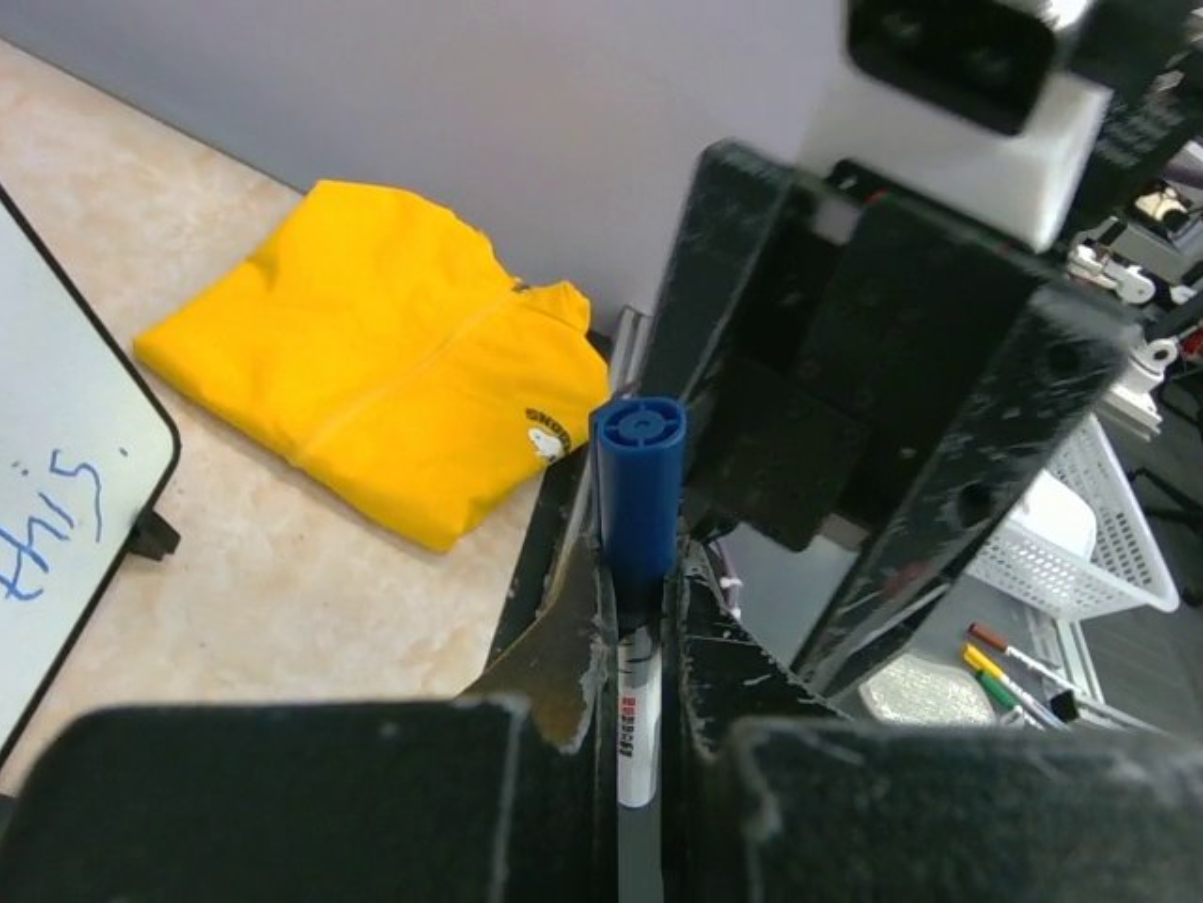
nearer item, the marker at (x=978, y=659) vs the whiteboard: whiteboard
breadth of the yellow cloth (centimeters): 26.9
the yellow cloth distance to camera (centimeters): 60.3
